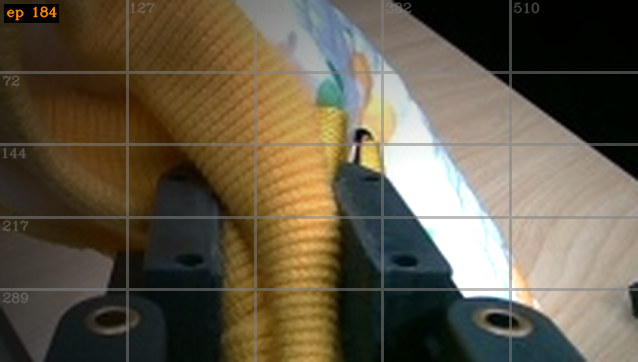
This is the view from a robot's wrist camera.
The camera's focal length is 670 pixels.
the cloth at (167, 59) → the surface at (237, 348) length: 40mm
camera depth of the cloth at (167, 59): 90mm
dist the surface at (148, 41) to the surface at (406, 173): 57mm
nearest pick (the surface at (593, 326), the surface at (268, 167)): The surface at (268, 167)
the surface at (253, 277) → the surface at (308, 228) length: 10mm
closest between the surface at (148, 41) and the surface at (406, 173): The surface at (148, 41)
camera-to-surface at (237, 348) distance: 88mm
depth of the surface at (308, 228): 89mm
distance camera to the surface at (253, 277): 90mm
